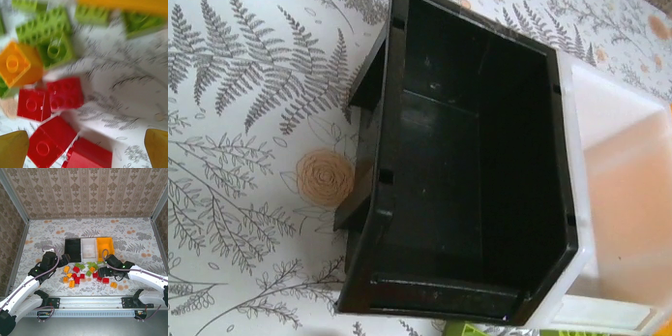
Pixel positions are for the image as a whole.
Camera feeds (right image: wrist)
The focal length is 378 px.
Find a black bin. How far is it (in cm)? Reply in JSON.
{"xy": [375, 209], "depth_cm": 16.2}
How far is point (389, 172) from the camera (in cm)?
16.9
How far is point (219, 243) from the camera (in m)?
0.203
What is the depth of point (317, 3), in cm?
27.7
